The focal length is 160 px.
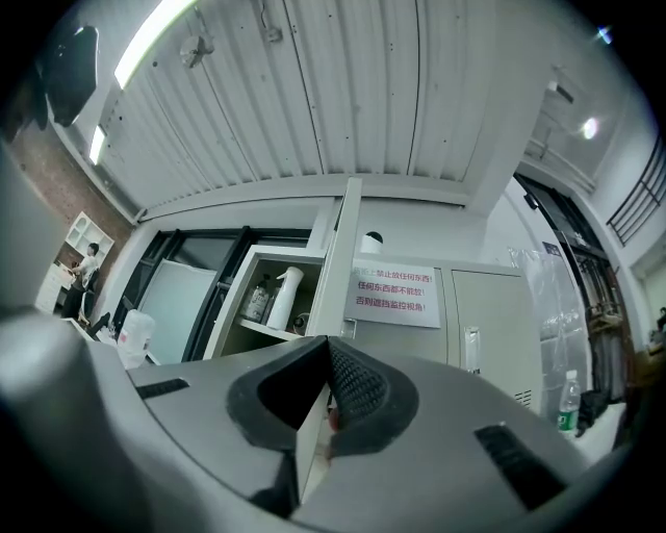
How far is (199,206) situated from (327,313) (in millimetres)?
2401

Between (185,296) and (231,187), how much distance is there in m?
1.367

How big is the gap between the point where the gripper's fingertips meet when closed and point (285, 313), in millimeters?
355

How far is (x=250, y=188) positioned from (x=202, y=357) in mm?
1694

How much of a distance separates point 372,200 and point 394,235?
39.1 cm

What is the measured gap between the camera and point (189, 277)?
5.085 feet

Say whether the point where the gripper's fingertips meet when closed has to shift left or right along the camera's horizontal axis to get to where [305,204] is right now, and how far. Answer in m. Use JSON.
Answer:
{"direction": "left", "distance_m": 0.207}

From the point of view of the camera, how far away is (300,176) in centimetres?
135.8

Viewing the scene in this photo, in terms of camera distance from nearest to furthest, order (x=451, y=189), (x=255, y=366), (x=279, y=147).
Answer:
(x=255, y=366)
(x=451, y=189)
(x=279, y=147)

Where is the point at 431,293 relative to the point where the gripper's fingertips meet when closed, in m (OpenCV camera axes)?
(0.241, 0.017, 0.220)

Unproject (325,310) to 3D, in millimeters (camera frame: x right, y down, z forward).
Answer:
(-4, 38, 121)

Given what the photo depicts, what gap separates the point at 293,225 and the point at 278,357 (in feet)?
5.115

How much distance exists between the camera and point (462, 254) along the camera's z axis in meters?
0.874

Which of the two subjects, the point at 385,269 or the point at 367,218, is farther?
the point at 367,218

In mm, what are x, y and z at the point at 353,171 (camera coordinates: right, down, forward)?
(193, -780, 1221)

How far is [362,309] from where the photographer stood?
0.328 metres

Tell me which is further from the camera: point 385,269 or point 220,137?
point 220,137

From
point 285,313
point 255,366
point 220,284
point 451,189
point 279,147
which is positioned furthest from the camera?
point 220,284

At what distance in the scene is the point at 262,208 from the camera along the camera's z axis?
55.49 inches

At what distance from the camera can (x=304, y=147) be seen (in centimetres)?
111.1

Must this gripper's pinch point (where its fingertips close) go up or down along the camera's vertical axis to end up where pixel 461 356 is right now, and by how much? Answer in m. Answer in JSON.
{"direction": "down", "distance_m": 0.143}

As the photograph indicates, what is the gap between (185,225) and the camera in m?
1.964

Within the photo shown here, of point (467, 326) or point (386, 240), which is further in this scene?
point (386, 240)

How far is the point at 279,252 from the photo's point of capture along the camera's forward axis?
46.7cm

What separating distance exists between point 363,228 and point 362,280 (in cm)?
81.1

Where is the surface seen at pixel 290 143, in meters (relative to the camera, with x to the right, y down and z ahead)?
(-0.327, -0.986, 1.091)

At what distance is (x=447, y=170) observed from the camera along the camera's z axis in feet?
3.229
